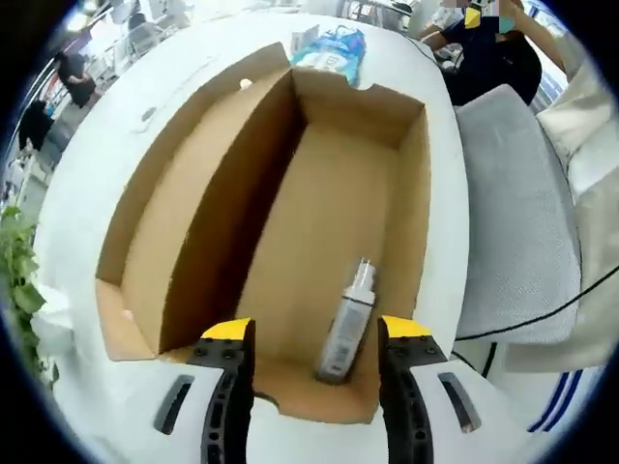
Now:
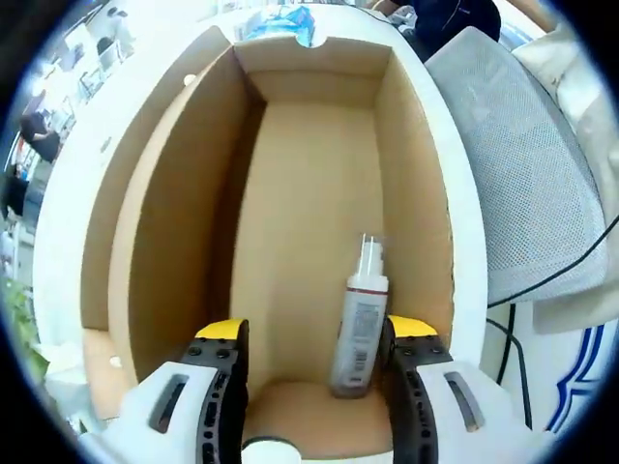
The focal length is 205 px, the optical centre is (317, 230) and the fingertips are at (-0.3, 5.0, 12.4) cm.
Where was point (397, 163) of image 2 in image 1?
[402, 205]
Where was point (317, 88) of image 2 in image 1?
[354, 122]
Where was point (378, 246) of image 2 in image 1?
[372, 268]
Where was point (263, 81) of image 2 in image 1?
[310, 104]
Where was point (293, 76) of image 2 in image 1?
[336, 105]
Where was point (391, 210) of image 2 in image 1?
[389, 241]
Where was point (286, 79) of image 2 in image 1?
[330, 106]
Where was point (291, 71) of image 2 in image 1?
[336, 101]
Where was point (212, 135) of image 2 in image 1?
[260, 147]
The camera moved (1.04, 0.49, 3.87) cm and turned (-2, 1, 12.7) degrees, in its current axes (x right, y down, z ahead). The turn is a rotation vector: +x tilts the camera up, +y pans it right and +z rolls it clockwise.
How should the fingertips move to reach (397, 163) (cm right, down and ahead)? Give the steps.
Match in image 1: (402, 205)
Lens distortion: too large to triangulate
Depth ~ 14.5 cm
Right of the camera ~ 6.2 cm
Down from the camera ~ -5.2 cm
Offset = (right, down, depth) - fingertips = (6.2, -5.2, 14.5) - (-0.3, 5.0, 12.4) = (6.5, -10.2, 2.1) cm
Between the fingers? no
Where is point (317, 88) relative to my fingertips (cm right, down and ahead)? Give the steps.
Match in image 1: (354, 122)
Lens distortion: too large to triangulate
Depth ~ 18.3 cm
Right of the camera ~ 0.1 cm
Down from the camera ~ -15.4 cm
Offset = (right, down, depth) - fingertips = (0.1, -15.4, 18.3) - (-0.3, 5.0, 12.4) = (0.4, -20.4, 5.9) cm
Between the fingers? no
